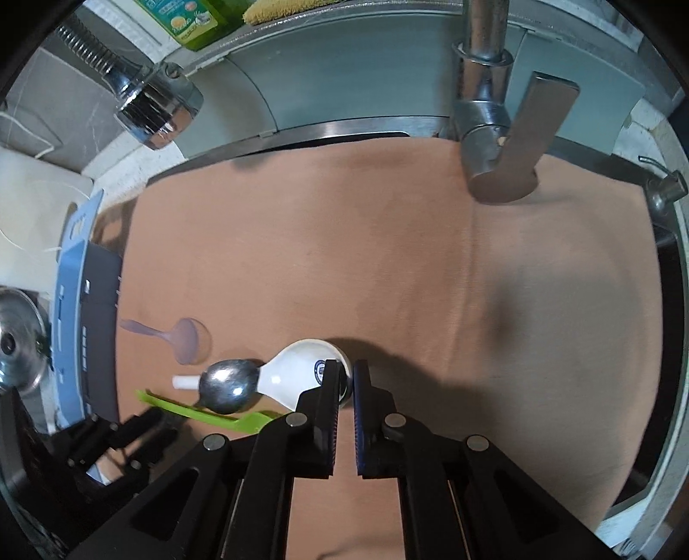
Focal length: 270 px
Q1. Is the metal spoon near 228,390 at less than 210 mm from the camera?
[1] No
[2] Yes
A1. [2] Yes

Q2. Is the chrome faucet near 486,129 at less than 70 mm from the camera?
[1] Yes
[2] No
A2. [2] No

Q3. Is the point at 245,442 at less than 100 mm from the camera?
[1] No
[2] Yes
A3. [2] Yes

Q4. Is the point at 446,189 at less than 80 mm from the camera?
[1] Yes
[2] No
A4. [2] No

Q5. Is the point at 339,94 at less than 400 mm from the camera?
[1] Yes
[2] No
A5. [1] Yes

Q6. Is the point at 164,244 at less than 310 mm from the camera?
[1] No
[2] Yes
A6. [2] Yes

